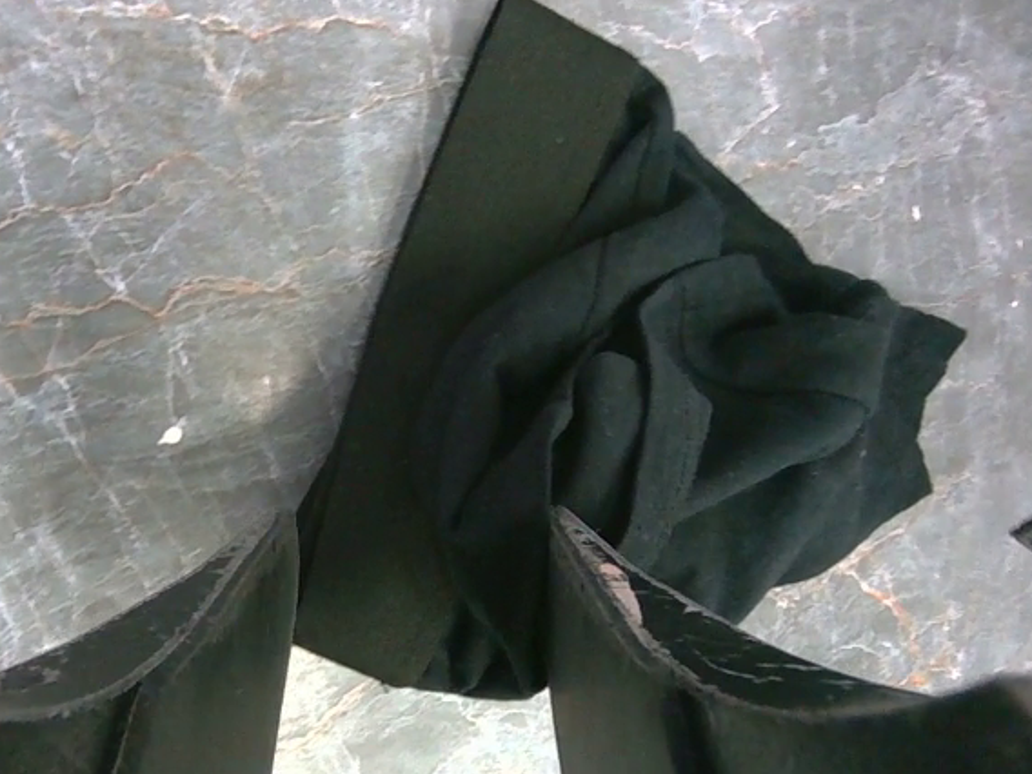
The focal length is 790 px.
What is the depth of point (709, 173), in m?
0.224
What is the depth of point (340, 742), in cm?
19.6
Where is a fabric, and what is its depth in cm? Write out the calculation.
Location: (682, 384)
Edge pixels: (457, 325), (768, 587)
Size in the image = sqrt((768 - 457)^2 + (587 - 325)^2) = 407 px
True size: about 10.4 cm
Depth = focal length * true size / size in the image = 790 * 10.4 / 407 = 20.2 cm
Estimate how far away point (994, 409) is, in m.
0.320
